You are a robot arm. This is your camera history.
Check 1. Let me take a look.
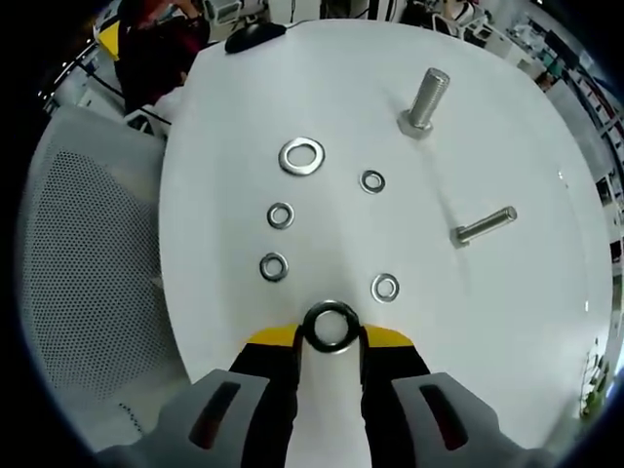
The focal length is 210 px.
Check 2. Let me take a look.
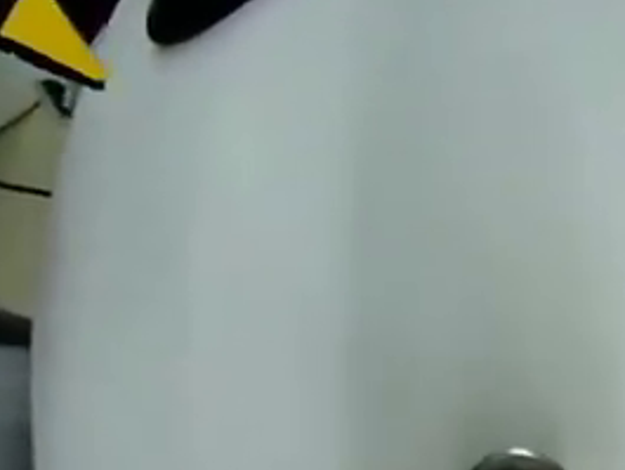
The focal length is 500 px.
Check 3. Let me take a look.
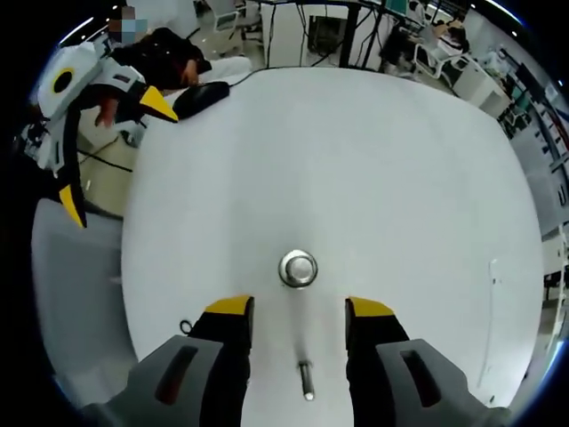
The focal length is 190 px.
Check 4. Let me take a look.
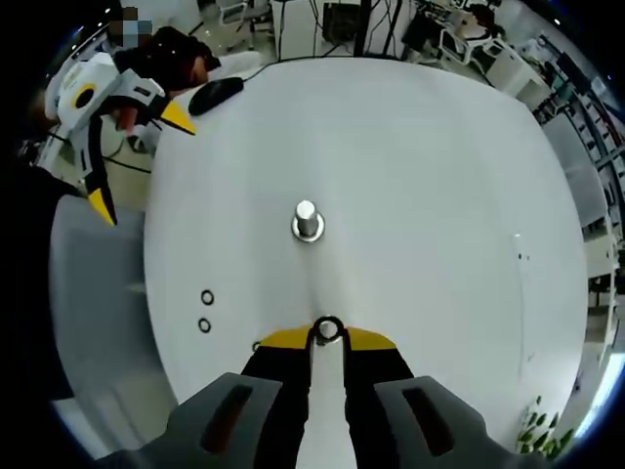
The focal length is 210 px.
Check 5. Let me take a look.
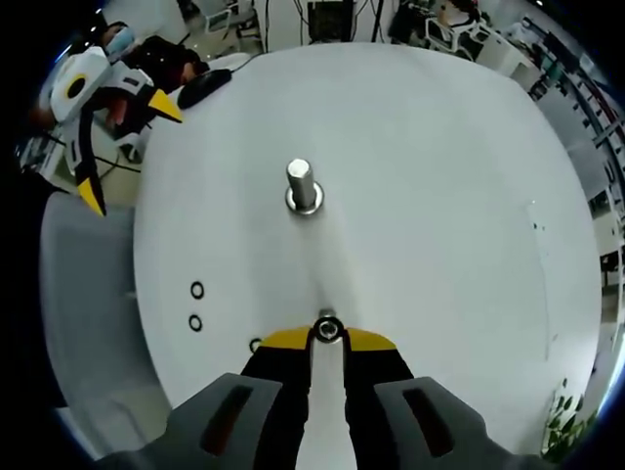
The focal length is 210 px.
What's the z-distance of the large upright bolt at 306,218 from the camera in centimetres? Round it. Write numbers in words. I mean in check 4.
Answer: seventeen centimetres
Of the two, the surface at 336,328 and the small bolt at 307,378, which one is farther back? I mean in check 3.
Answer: the surface at 336,328
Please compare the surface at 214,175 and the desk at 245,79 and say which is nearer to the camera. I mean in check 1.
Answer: the surface at 214,175
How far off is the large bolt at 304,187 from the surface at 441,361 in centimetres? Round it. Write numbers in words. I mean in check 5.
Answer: twenty-two centimetres
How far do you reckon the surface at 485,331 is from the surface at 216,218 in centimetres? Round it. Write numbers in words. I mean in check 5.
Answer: thirty-three centimetres
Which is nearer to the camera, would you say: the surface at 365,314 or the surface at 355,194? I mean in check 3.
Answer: the surface at 365,314
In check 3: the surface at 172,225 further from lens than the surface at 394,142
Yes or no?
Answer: no
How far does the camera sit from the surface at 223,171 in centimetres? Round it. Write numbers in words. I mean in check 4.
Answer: twenty-five centimetres
